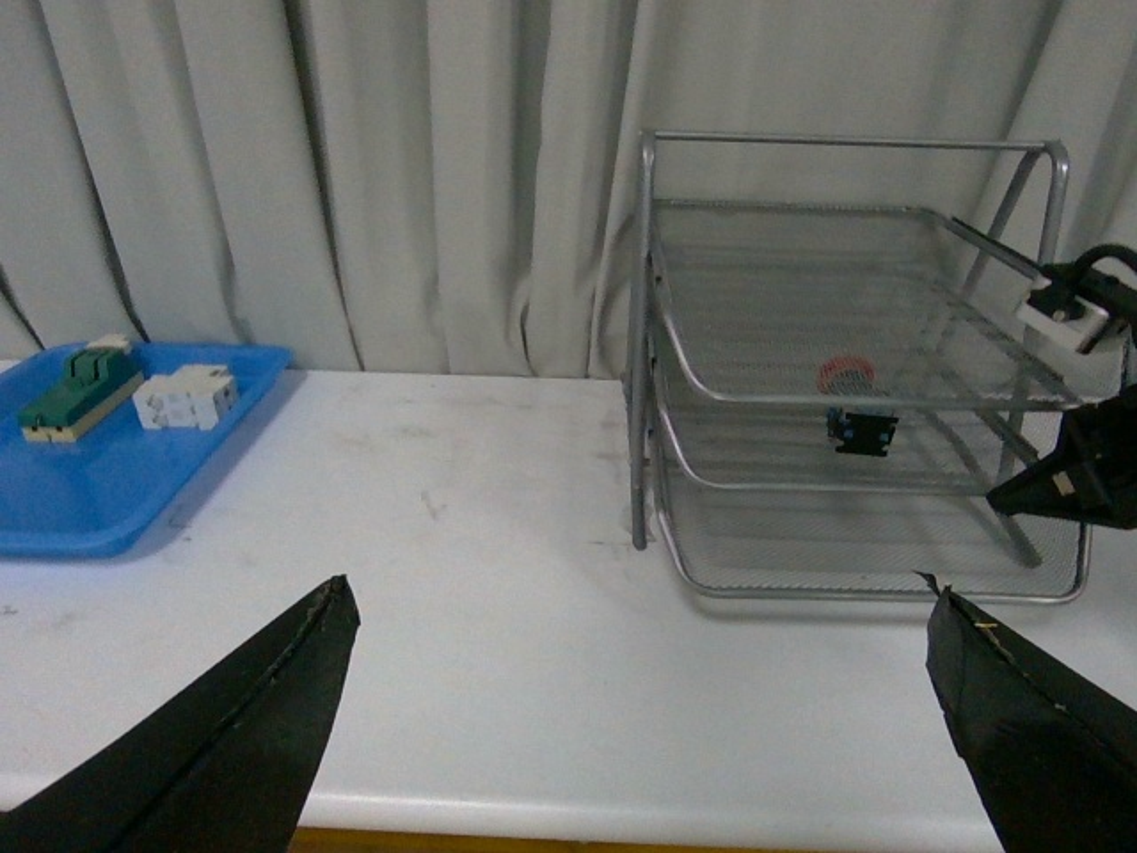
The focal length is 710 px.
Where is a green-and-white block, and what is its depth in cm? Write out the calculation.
Position in the image: (75, 388)
Endpoints: (27, 439), (129, 351)
Span in pixels = sqrt((129 - 27)^2 + (439 - 351)^2) = 135 px
Actual span: about 12.5 cm
Depth = focal length * actual span / span in pixels = 710 * 12.5 / 135 = 65.7 cm
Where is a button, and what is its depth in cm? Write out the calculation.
Position in the image: (860, 427)
Endpoints: (829, 429), (892, 437)
Span in pixels = sqrt((892 - 829)^2 + (437 - 429)^2) = 64 px
Actual span: about 4.4 cm
Depth = focal length * actual span / span in pixels = 710 * 4.4 / 64 = 48.8 cm
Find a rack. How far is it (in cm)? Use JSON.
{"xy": [711, 267], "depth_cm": 66.4}
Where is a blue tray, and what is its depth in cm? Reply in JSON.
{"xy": [107, 480], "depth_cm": 58.3}
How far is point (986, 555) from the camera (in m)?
0.506
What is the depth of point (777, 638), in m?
0.435
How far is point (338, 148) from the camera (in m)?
0.609
